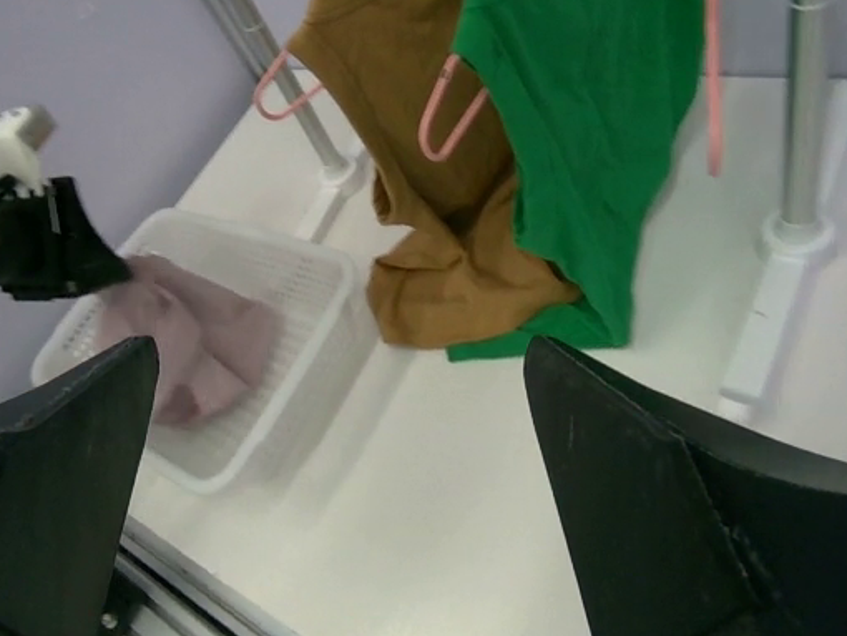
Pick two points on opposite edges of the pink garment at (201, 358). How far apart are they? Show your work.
True span ≈ 17.7 cm
Opposite edges: (101, 312), (258, 384)
Span in the image = √((258 − 101)² + (384 − 312)²) = 173 px
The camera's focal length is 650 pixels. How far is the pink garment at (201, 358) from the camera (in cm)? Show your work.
Distance from the camera = focal length × true span / span in the image = 650 × 17.7 / 173 = 66.5 cm
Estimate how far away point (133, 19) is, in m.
0.94
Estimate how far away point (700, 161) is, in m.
0.67
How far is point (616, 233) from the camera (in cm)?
57.6
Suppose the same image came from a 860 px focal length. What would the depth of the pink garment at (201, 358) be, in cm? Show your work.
Distance from the camera = focal length × true span / span in the image = 860 × 17.7 / 173 = 88.0 cm
